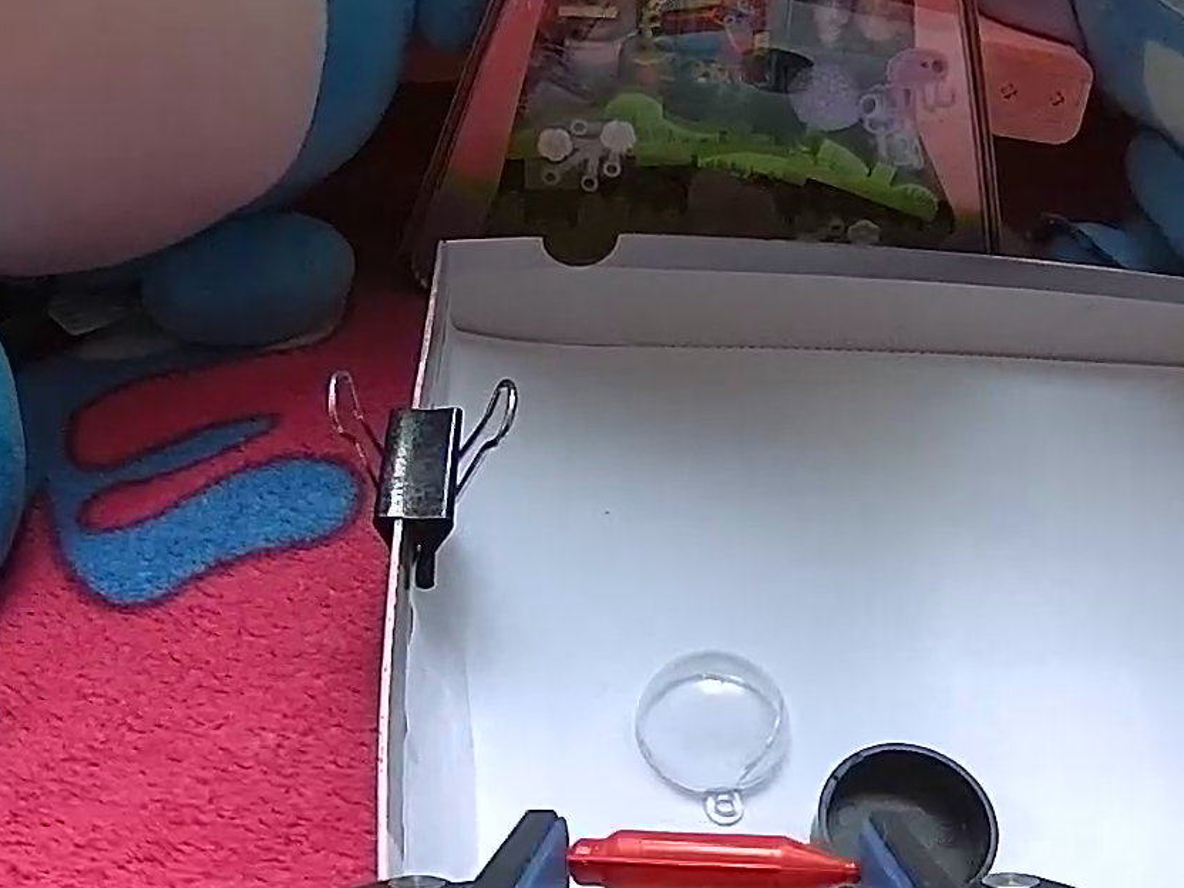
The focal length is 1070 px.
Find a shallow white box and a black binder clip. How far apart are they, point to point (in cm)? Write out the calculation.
Shallow white box: at (1083, 534), depth: about 26.4 cm
Black binder clip: at (420, 468), depth: about 20.1 cm
Gap in the image plane: about 15.3 cm
Depth gap = 26.4 - 20.1 = 6.3 cm
Straight-line distance = sqrt(gap in the image plane^2 + depth gap^2) = sqrt(15.3^2 + 6.3^2) = 16.5 cm
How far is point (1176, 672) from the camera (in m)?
0.237
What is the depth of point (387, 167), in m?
0.293
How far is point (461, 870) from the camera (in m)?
0.174
